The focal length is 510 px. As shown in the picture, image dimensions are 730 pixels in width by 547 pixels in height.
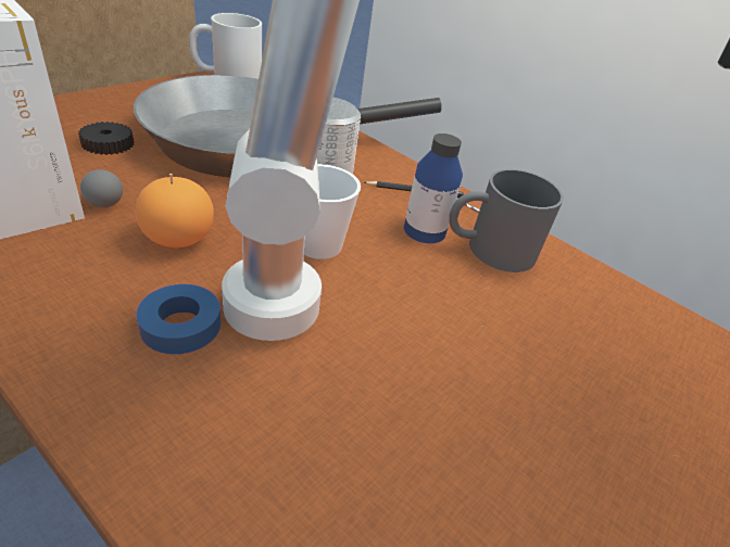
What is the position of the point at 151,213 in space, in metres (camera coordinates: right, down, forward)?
(-0.194, -0.055, 0.481)

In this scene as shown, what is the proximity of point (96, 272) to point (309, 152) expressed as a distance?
25.5 centimetres

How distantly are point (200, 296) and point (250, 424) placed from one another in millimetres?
127

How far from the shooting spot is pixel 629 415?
0.432 m

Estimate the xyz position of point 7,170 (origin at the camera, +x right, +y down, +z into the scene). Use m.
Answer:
(-0.312, -0.090, 0.470)

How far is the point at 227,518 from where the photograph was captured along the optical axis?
330mm

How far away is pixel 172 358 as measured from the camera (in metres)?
0.420

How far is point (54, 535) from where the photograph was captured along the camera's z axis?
43.11 inches

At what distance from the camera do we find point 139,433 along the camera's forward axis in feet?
1.205

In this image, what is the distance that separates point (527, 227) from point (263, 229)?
28.7cm

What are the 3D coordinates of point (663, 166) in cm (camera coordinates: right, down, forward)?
(50.6, -18.2, 84.1)

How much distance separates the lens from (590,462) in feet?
1.283

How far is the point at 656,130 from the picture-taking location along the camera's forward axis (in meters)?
0.826

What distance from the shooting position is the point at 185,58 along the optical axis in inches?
39.47

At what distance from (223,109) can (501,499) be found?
0.651m

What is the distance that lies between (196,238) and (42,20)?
562mm

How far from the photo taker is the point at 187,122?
2.376 feet
